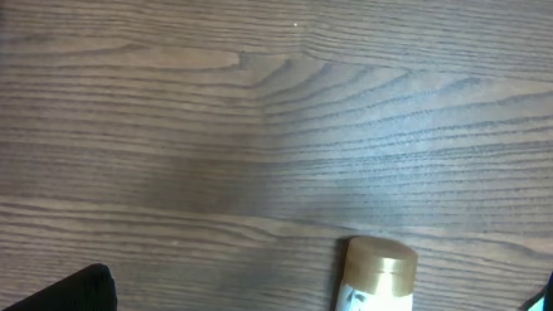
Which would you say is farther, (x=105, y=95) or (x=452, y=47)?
(x=105, y=95)

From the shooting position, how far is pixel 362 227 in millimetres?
303

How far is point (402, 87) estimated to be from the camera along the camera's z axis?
30.3 cm

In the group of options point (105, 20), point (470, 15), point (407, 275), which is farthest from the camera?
point (105, 20)

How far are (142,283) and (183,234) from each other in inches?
1.81

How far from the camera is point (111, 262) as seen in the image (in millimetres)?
317

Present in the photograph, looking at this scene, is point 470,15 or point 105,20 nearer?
point 470,15

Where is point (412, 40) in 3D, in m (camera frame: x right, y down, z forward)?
(0.105, -0.089, 0.304)

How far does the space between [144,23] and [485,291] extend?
32.9cm

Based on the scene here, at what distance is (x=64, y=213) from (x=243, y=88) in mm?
161

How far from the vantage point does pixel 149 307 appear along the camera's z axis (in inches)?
12.35

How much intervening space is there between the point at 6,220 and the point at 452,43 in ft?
1.181

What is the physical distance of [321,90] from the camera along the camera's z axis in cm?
30.8

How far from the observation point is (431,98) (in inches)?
11.86

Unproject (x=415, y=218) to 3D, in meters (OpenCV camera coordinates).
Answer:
(0.104, 0.047, 0.299)

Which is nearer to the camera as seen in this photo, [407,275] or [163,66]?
[407,275]

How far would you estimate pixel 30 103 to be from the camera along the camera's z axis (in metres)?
0.326

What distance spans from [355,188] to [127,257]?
0.176 meters

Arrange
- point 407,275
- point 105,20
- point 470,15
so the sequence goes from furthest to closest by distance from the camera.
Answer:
point 105,20, point 470,15, point 407,275

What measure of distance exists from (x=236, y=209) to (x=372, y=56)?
0.155 meters

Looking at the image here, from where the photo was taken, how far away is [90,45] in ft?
1.063

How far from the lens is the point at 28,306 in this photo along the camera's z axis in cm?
7.7

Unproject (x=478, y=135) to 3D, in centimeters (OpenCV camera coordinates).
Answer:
(15.4, -1.5, 29.7)
